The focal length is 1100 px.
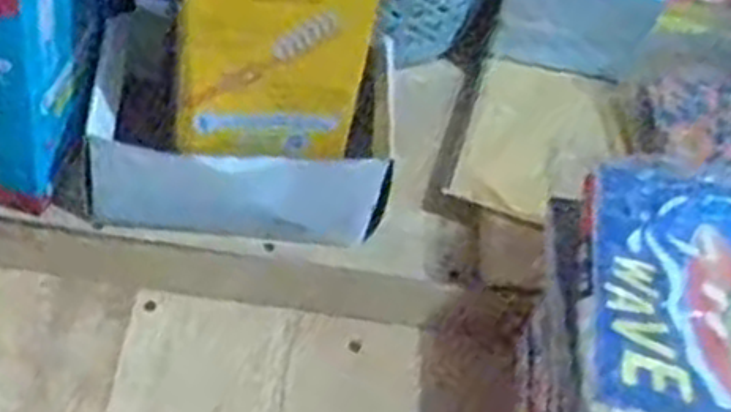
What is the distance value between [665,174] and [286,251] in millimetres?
241

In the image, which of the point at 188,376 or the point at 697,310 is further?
the point at 188,376

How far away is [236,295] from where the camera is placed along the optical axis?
0.687 meters

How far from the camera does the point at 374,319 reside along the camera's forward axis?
0.697m

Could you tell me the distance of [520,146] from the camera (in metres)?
0.753

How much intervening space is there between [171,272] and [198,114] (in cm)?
11.0

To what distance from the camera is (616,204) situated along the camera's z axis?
24.55 inches

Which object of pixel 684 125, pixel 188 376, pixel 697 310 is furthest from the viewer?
pixel 684 125

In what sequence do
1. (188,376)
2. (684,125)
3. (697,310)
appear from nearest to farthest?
1. (697,310)
2. (188,376)
3. (684,125)

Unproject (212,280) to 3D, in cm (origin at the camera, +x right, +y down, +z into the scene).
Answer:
(-9.7, 4.7, 68.5)

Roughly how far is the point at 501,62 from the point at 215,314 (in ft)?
0.949

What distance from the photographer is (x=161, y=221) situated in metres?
0.687

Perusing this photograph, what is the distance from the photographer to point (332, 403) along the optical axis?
660 mm

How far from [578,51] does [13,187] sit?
409mm

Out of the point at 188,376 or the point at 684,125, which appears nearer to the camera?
the point at 188,376

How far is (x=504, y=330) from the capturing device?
0.696m

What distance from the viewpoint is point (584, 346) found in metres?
0.569

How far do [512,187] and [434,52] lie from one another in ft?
0.435

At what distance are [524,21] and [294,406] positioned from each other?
1.065ft

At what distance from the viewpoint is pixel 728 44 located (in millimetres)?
813

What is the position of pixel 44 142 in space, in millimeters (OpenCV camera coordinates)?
(-196, -39, 656)

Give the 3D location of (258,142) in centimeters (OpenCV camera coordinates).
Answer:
(-6.4, -3.7, 65.1)
